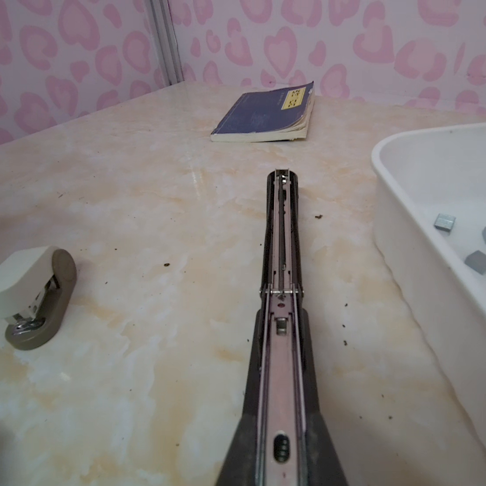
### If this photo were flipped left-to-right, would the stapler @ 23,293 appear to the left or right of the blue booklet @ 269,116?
right

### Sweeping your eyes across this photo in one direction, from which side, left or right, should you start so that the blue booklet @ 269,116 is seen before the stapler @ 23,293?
right

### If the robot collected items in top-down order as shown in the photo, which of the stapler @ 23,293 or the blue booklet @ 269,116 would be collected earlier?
the blue booklet

